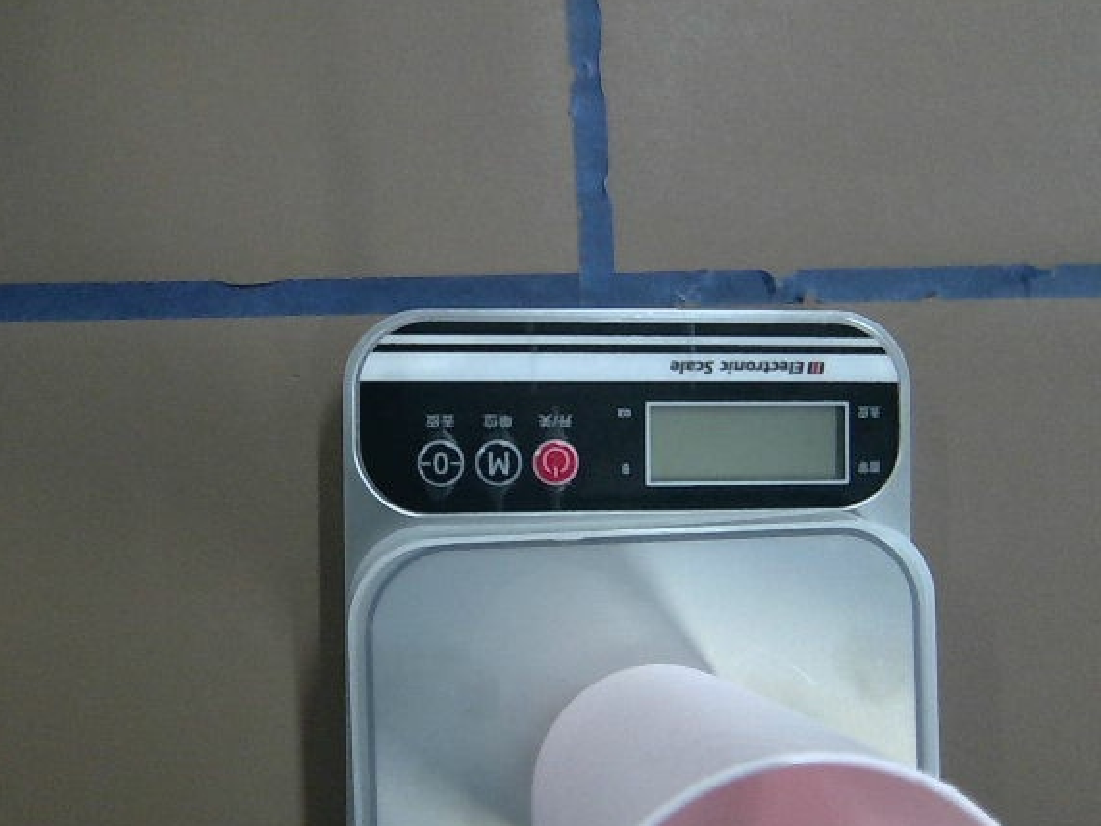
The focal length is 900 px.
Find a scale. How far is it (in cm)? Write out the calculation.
Pixel: (589, 493)
Opposite edges: (348, 606), (933, 593)
Apparent size = √((933 − 348)² + (606 − 593)²) = 585 px
Real size ≈ 14.4 cm
Depth = focal length × real size ÷ apparent size = 900 × 14.4 ÷ 585 = 22.2 cm
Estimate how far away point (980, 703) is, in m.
0.26
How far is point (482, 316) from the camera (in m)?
0.23
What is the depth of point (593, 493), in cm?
22.9
